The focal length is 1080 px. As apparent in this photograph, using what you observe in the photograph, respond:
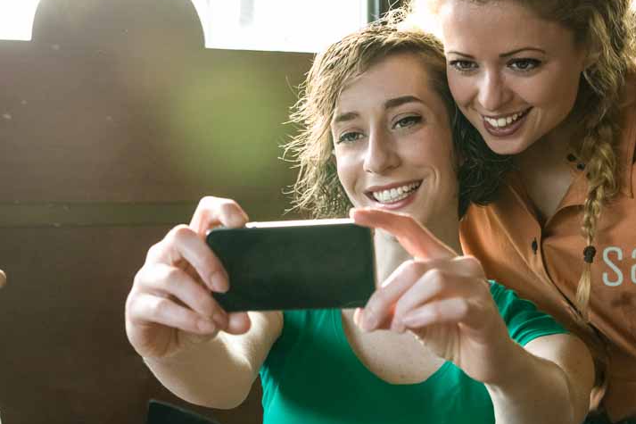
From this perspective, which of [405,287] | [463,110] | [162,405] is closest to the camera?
[405,287]

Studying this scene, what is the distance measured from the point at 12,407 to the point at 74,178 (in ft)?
1.70

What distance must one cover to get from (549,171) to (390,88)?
29 centimetres

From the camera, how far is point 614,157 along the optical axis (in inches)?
57.7

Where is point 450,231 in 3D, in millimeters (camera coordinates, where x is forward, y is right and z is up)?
(1526, 189, -28)

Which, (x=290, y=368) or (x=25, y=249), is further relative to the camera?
(x=25, y=249)

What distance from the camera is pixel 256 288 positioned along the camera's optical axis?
0.98 m

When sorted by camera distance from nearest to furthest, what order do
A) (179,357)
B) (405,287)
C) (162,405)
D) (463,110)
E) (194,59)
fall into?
1. (405,287)
2. (179,357)
3. (463,110)
4. (162,405)
5. (194,59)

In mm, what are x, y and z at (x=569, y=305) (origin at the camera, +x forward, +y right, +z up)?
(1515, 358, -133)

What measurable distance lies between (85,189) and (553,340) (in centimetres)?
140

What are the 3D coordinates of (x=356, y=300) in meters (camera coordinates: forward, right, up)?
(0.96, 0.03, -0.08)

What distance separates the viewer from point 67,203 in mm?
2426

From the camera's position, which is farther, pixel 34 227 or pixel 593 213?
pixel 34 227

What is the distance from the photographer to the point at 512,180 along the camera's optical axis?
62.4 inches

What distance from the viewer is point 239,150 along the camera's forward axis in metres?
2.59

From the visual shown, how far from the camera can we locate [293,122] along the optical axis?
2.63 metres

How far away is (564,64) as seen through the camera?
4.74 feet

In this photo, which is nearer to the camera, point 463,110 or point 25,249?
point 463,110

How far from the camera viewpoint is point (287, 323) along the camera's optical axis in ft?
4.79

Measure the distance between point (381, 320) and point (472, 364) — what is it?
14 centimetres

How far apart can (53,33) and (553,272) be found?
53.9 inches

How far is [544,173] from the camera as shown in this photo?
158cm

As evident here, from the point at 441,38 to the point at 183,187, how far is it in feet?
3.68
